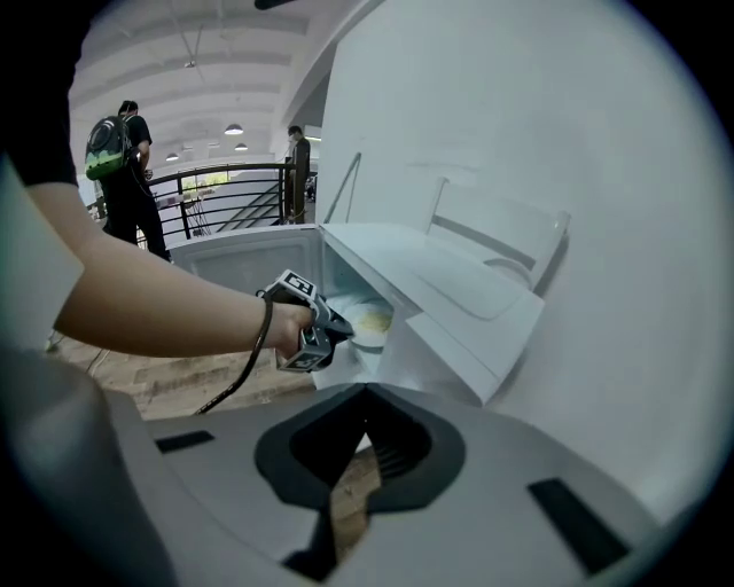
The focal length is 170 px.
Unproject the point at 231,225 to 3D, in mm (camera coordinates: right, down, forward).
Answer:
(-2012, -1013, 2040)

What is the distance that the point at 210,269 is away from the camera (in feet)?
0.984

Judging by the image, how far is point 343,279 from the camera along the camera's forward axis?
1.610ft

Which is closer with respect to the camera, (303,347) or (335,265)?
(303,347)

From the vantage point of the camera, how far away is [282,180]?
202.0 cm

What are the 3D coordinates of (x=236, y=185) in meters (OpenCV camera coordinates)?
(-1.719, -1.427, 1.709)

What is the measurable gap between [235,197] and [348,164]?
2045mm

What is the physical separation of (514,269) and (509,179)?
216mm

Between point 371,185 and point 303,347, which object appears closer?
point 303,347

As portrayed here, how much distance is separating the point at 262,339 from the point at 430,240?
43.2cm

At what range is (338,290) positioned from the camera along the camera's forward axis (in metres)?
0.503

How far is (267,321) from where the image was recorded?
19.2 cm

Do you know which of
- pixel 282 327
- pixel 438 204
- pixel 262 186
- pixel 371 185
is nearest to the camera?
pixel 282 327

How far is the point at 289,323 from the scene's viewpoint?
0.727ft

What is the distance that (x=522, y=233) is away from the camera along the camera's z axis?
0.287 m

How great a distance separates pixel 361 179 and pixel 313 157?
12.624ft

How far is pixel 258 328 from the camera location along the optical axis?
187mm

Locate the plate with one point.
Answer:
[369,321]
